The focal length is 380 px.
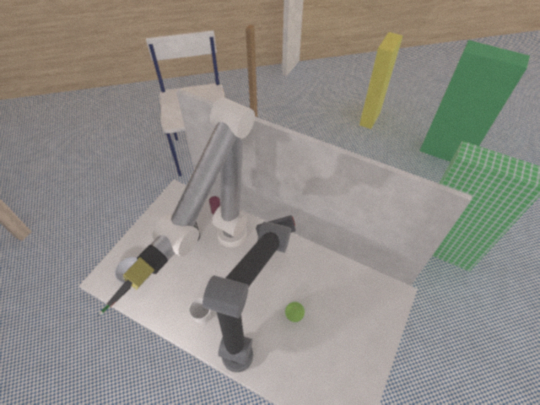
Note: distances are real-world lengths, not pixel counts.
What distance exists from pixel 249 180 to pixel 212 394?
1126 millimetres

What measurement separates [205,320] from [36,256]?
1700mm

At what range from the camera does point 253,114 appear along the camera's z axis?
44.85 inches

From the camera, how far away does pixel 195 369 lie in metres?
2.036

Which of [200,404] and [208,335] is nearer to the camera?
[208,335]

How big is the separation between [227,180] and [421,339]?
1.536m

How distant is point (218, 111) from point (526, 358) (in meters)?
2.107

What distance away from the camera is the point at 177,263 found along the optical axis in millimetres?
1474

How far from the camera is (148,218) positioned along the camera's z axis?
62.94 inches

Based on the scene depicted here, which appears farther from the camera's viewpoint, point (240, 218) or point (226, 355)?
point (240, 218)

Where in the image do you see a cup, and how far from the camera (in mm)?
(199, 311), 1357 mm

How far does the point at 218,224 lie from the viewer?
4.717 feet

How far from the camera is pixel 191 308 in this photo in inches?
51.49

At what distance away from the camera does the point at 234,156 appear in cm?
120.5

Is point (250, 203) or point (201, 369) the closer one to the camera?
point (250, 203)

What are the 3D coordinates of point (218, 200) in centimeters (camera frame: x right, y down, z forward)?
(-20.7, -0.9, 155.8)

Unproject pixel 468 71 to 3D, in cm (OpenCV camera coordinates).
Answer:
(121.4, -80.2, 235.0)

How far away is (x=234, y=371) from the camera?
1228mm
